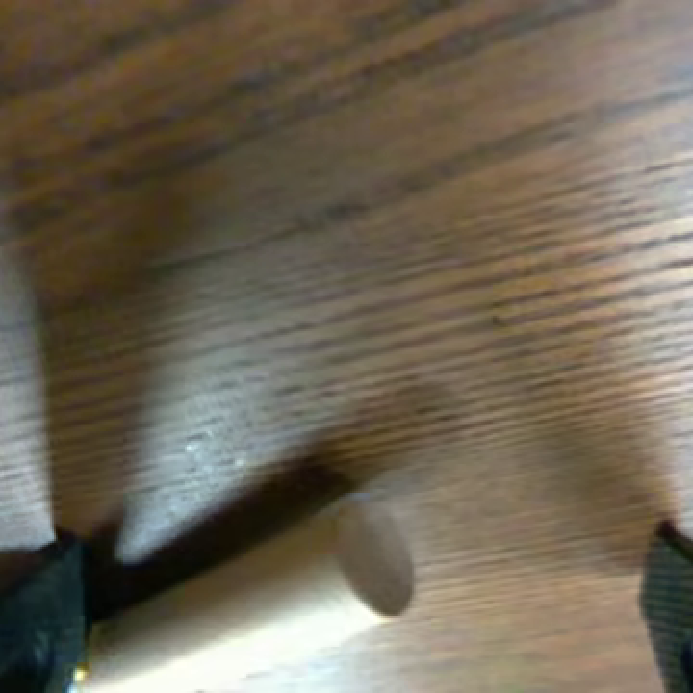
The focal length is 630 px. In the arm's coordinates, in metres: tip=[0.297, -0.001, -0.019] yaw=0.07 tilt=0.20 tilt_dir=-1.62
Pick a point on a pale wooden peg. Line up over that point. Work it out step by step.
Pale wooden peg: at (258, 595)
Going straight down, the gripper lands at: (365, 568)
Offset right in the picture: about -0.013 m
Offset up in the picture: about 0.015 m (measured in the arm's xy plane; from this camera angle, the point appears below the landing spot)
Picture right, in the arm's axes = (cos(yaw), sin(yaw)) = (cos(0.07), sin(0.07)) = (0.998, 0.070)
Picture up, in the arm's axes = (-sin(yaw), cos(yaw)) = (-0.070, 0.998)
Move = offset right * picture right + offset up * picture up = -0.013 * (0.998, 0.070) + 0.015 * (-0.070, 0.998) = (-0.014, 0.014) m
Goal = tip + move = (0.297, -0.001) + (-0.014, 0.014) = (0.283, 0.013) m
Distance to move = sqrt((-0.014)^2 + 0.014^2) = 0.01980 m
Lined up to begin with (within 0.02 m)? 0.01980 < 0.02, so yes
